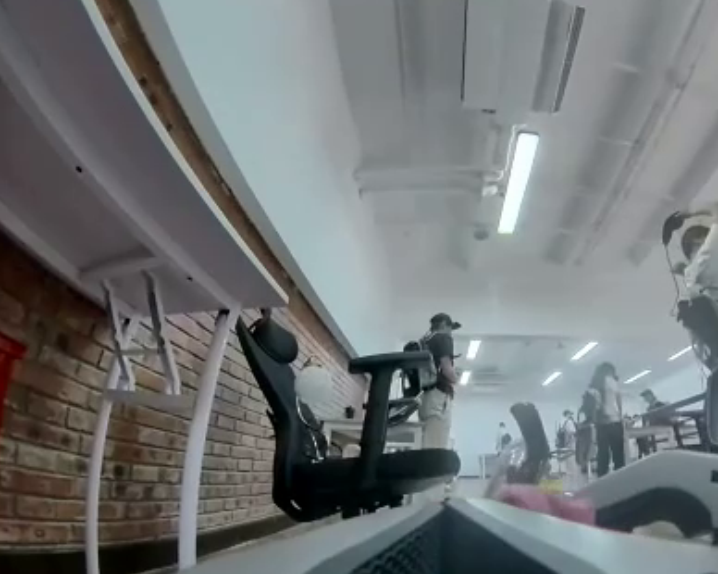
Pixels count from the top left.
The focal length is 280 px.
the point at x=374, y=291 depth (from camera) (meters): 3.23
sensor-to-point at x=267, y=426 distance (meters): 1.37
the point at x=267, y=426 ↔ the point at x=317, y=371 distance (meters): 0.69
lens-to-point at x=317, y=371 distance (meters): 0.95
the point at x=358, y=384 distance from viewpoint (meters): 2.75
depth reading for the point at x=297, y=141 (meters): 1.65
Euclidean distance the point at x=254, y=443 to the point at x=374, y=291 (meters): 2.21
more distant of the point at x=561, y=171 / the point at x=254, y=443: point at x=561, y=171
